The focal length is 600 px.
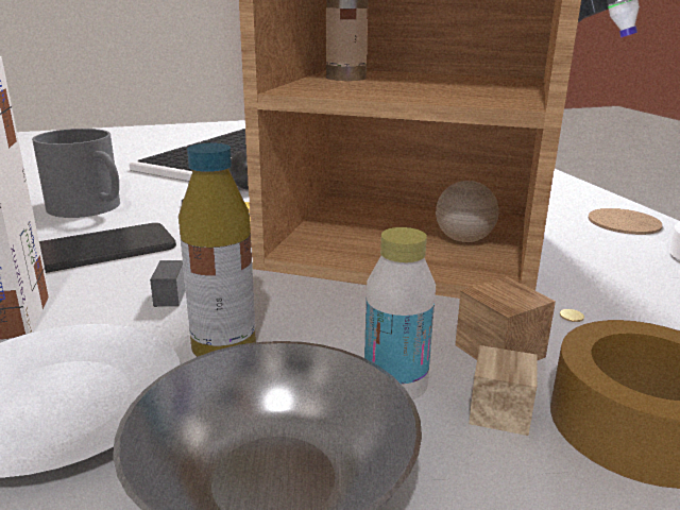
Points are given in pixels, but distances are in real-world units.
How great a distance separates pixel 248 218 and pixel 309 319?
0.416 ft

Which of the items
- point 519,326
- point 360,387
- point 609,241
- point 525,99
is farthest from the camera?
point 609,241

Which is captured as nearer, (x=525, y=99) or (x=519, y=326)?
(x=519, y=326)

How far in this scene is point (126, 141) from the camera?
113.8 centimetres

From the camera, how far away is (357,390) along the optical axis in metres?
0.387

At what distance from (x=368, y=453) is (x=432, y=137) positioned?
47.0 centimetres

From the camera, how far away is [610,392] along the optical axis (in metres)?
0.357

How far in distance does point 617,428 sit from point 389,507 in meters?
0.141

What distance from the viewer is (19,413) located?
401 millimetres

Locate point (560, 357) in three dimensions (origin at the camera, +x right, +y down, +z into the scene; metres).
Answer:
(0.145, 0.068, 0.398)

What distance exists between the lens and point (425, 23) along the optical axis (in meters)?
0.690

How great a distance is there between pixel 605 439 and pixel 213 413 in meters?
0.240

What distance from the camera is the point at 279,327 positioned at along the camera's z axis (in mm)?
515

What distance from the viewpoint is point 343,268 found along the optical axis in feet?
1.955

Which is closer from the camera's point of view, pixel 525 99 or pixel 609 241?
pixel 525 99

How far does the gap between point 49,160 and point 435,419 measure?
0.572 metres

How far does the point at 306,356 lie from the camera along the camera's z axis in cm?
40.6

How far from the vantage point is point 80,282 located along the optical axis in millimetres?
591

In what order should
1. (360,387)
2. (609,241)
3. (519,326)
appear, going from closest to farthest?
(360,387) → (519,326) → (609,241)

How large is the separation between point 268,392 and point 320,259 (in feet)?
0.760

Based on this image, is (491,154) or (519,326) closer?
(519,326)

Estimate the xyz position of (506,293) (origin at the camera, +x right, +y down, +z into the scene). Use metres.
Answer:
(0.129, 0.030, 0.468)

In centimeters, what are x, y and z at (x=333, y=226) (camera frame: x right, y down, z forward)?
(-0.8, -3.3, 70.1)
